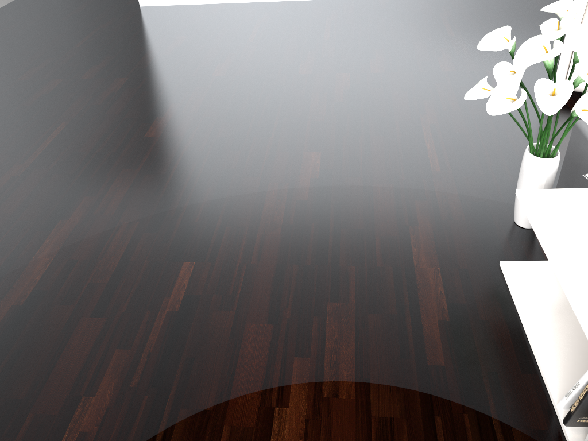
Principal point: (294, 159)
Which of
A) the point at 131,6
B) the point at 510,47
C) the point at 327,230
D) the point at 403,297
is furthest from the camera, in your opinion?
the point at 131,6

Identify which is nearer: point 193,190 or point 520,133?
point 193,190

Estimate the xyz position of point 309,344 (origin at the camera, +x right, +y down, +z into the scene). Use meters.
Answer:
(0.04, 0.54, 1.48)

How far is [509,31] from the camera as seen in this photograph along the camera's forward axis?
148 centimetres

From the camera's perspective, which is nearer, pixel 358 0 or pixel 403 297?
pixel 403 297

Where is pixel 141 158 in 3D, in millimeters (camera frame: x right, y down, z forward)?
(-717, -5, 2378)

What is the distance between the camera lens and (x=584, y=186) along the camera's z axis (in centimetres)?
175

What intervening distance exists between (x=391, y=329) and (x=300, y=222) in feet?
1.86

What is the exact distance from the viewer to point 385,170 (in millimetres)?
2170

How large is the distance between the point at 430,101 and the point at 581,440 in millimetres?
1757

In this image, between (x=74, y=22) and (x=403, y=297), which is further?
(x=74, y=22)

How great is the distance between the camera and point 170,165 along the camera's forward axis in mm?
2315

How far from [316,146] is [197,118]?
0.70m

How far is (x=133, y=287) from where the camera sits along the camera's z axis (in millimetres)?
1709

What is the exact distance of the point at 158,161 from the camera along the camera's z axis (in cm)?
235

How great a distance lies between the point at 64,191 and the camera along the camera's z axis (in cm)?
220

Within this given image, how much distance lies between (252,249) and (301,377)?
0.54 metres

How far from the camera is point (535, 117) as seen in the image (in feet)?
8.05

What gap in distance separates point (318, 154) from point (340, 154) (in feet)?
0.33

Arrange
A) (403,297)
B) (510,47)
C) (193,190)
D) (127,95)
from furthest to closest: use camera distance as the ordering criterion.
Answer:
(127,95)
(193,190)
(403,297)
(510,47)

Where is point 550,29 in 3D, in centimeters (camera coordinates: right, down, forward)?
(71, -36, 140)

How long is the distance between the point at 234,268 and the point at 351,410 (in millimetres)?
632

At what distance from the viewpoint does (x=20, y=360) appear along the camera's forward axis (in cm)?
150
